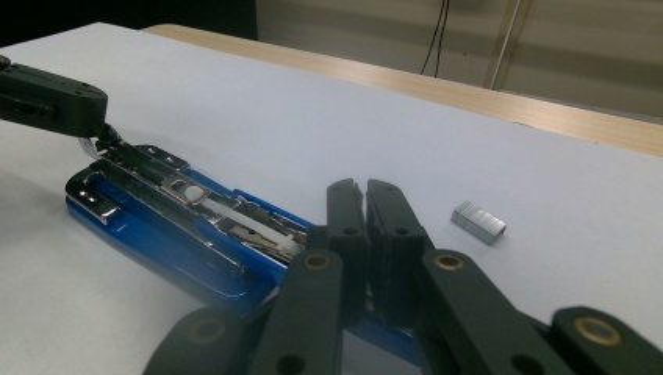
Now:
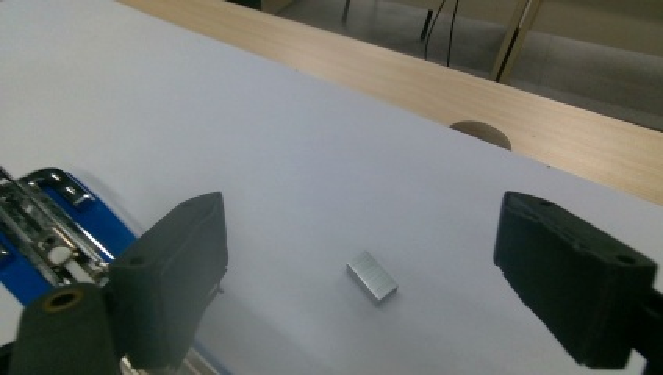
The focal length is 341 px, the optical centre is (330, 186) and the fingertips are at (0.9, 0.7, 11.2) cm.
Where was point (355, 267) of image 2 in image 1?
[463, 212]
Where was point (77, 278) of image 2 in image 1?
[214, 211]
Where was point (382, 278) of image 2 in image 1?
[491, 219]
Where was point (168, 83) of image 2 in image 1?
[232, 90]
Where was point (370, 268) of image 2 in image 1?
[476, 212]
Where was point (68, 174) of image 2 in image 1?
[162, 149]
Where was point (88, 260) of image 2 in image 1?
[221, 197]
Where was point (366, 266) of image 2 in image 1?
[473, 211]
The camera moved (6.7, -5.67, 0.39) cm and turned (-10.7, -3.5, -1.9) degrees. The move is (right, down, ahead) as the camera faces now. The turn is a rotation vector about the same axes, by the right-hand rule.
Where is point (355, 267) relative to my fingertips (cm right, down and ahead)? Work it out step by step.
Same point in image 1: (463, 212)
Lens distortion: small
Corrected for the turn = (463, 212) rotated by (10.7, 3.5, 1.9) degrees = (488, 153)
Disparity in x = 488 − 355 = 133 px
Pixels from centre = 488 − 330 = 158 px
Depth = (focal length × move right − pixels from centre × move ahead) ÷ disparity = (341 × 6.7 − 158 × 0.39) ÷ 133 = (2284.7 − 61.62) ÷ 133 = 2223.08 ÷ 133 = 16.7 cm
Right of the camera = (x − centre x) × depth ÷ focal length = (355 − 330) × 16.7 ÷ 341 = 1.2 cm
Down from the camera = (y − centre y) × depth ÷ focal length = (267 − 186) × 16.7 ÷ 341 = 4.0 cm
From the fingertips = (right, down, depth) − fingertips = (1.2, 4.0, 16.7) − (0.9, 0.7, 11.2) = (0.3, 3.3, 5.5) cm
Between the fingers? no
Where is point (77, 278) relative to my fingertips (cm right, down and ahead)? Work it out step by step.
Same point in image 1: (214, 211)
Lens distortion: small
Corrected for the turn = (214, 211) rotated by (10.7, 3.5, 1.9) degrees = (237, 144)
Disparity in x = 237 − 77 = 160 px
Pixels from centre = 237 − 330 = -93 px
Depth = (focal length × move right − pixels from centre × move ahead) ÷ disparity = (341 × 6.7 − (-93) × 0.39) ÷ 160 = (2284.7 − (-36.27)) ÷ 160 = 2320.97 ÷ 160 = 14.5 cm
Right of the camera ≈ -10.9 cm
Down from the camera ≈ 4.0 cm
From the fingertips = (right, down, depth) − fingertips = (-10.9, 4.0, 14.5) − (0.9, 0.7, 11.2) = (-11.8, 3.3, 3.3) cm
Between the fingers? no
